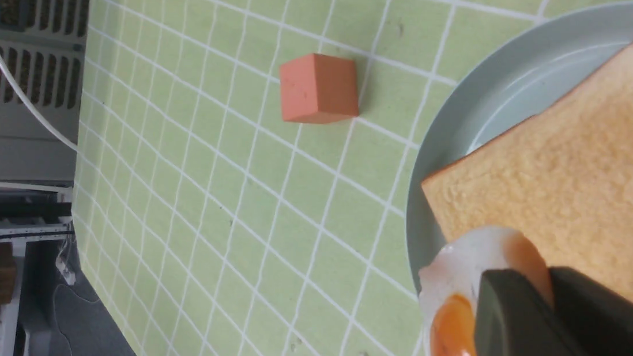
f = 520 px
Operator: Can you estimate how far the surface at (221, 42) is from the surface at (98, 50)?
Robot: Approx. 31 cm
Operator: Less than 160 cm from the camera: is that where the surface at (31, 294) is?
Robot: Nope
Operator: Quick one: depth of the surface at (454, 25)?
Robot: Approx. 29 cm
